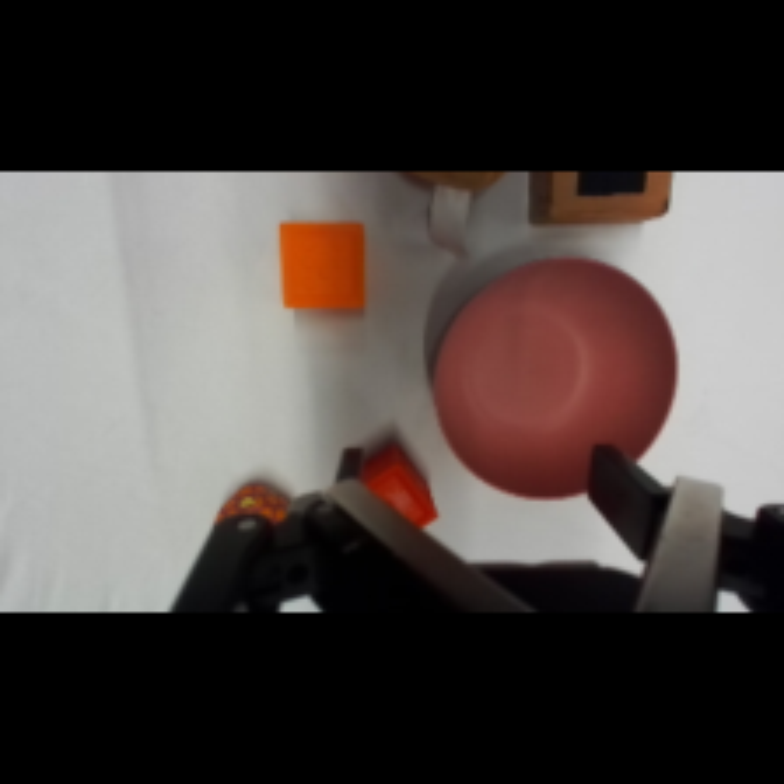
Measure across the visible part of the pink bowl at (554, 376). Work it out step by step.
Actual size: about 17.0 cm
Opposite edges: (448, 442), (659, 310)
Size in the image = sqrt((659 - 448)^2 + (442 - 310)^2) = 249 px
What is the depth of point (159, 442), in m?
0.354
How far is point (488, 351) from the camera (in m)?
0.348
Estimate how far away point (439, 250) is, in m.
0.334
